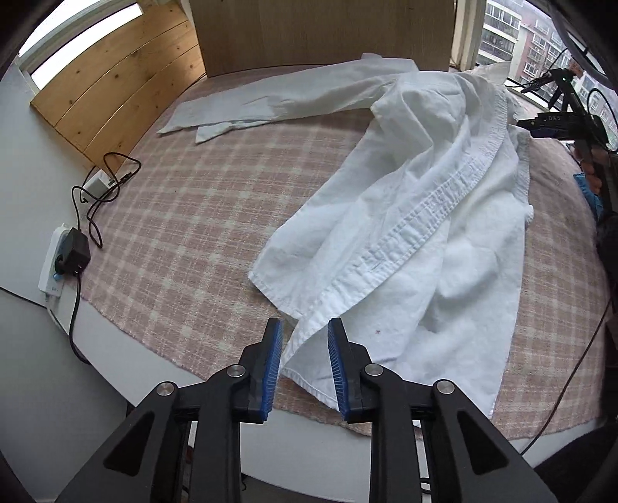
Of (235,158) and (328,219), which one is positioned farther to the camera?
(235,158)

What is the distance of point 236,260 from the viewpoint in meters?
0.239

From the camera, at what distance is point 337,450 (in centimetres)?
15.7

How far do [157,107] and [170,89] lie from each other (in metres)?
0.067

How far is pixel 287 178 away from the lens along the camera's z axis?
0.892 feet

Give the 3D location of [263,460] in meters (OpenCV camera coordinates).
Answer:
(-0.038, 0.183, 0.159)

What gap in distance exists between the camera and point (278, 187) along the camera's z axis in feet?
0.880

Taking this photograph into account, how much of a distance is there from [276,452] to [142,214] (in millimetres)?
354

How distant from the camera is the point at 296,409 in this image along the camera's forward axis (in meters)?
0.177

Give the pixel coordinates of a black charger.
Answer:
(71, 252)

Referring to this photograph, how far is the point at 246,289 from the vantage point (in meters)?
0.225

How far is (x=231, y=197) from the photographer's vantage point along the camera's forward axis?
0.273 metres

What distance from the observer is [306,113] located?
1.047 feet

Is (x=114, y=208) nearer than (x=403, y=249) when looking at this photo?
No

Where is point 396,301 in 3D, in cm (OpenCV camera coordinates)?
(6.5, 2.9, 16.0)

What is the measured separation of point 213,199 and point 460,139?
0.984 ft

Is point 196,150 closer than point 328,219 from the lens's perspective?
No

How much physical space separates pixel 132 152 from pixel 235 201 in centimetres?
36.6

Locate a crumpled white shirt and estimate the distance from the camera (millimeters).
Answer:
(406,216), 161 millimeters

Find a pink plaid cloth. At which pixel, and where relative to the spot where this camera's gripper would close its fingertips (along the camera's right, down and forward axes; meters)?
(185, 216), offset (-0.153, -0.092, 0.144)
